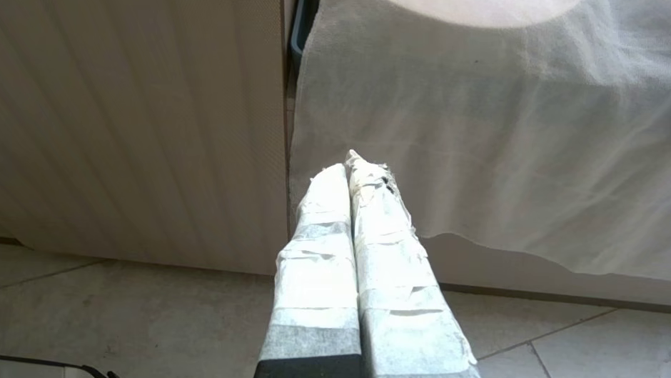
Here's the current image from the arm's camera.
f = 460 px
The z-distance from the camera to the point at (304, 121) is 16 inches.
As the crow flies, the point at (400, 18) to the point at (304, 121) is 5 inches.
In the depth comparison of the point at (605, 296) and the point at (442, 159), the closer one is the point at (442, 159).
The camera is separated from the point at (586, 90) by 14 inches.
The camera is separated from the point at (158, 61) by 13 inches.
